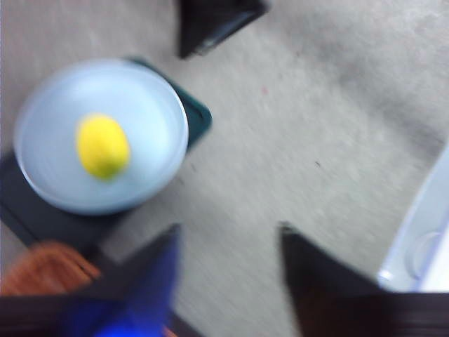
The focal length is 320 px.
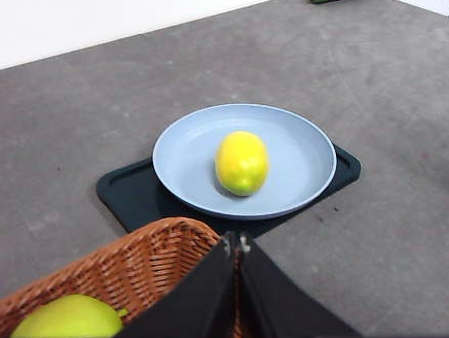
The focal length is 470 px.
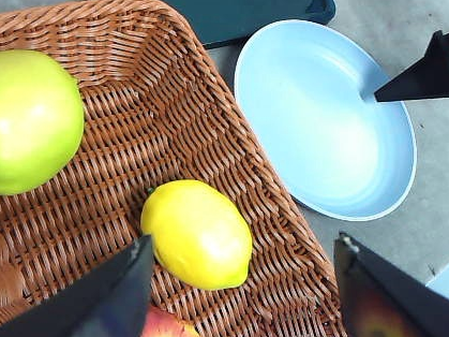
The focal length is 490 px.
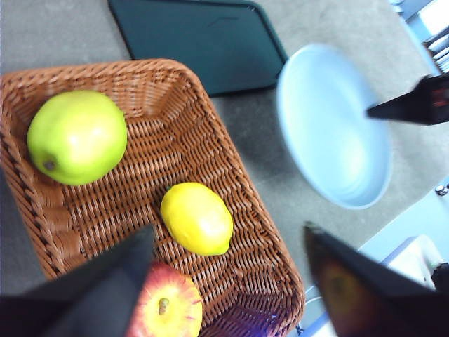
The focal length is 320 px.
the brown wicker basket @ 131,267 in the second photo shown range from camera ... 37.3 centimeters
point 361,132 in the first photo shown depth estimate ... 45.4 centimeters
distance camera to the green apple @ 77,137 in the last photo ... 24.3 centimeters
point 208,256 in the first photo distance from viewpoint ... 36.8 centimeters
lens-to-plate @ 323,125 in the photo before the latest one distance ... 46.1 centimeters
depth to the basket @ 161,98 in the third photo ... 36.8 centimeters
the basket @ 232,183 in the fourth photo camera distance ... 33.2 centimeters
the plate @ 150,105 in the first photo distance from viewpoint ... 44.3 centimeters
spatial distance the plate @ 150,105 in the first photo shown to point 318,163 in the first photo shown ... 24.2 centimeters
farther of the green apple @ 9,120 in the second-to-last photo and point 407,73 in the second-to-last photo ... point 407,73 in the second-to-last photo
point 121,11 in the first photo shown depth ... 52.3 centimeters
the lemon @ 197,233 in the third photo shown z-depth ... 28.6 centimeters
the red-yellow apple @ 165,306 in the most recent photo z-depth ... 22.8 centimeters
